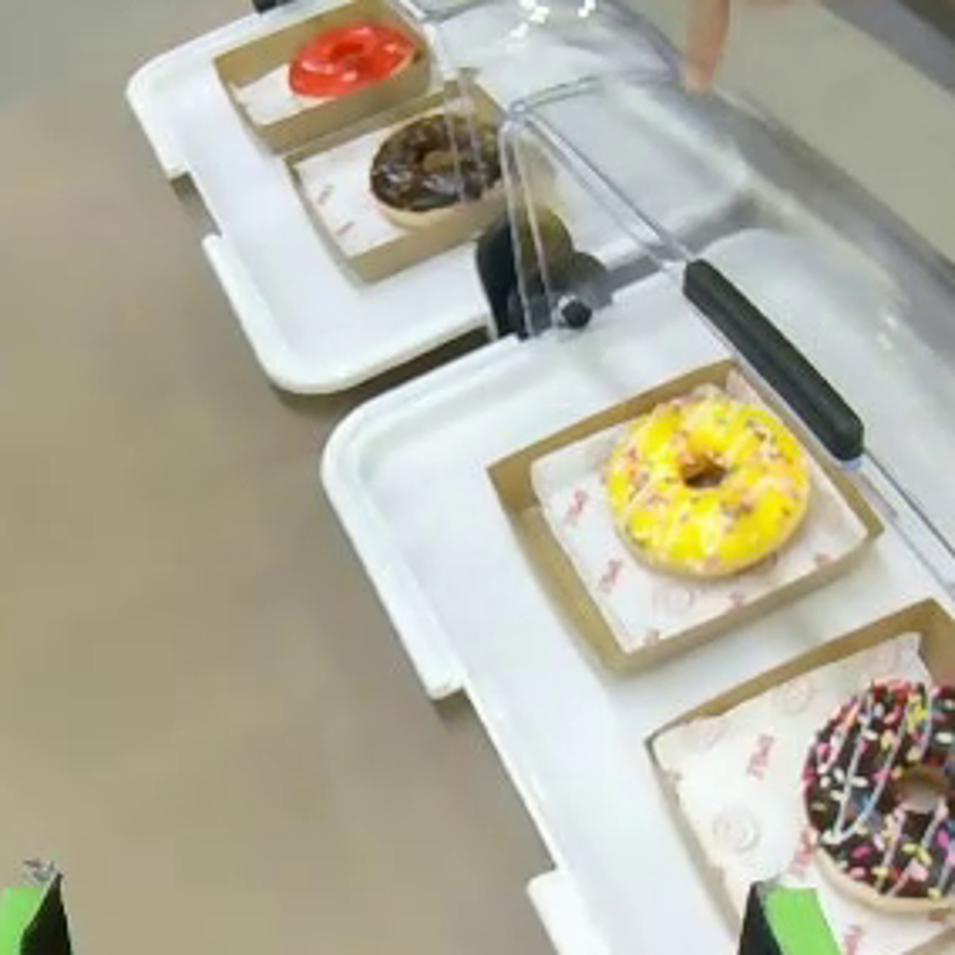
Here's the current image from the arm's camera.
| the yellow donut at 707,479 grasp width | 9.4 centimeters. |
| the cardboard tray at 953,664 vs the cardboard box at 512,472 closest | The cardboard tray. |
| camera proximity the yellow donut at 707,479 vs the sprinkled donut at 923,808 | The sprinkled donut. |
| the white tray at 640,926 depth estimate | 46.2 centimeters. |
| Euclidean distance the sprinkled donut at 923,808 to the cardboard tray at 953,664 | 7.1 centimeters. |
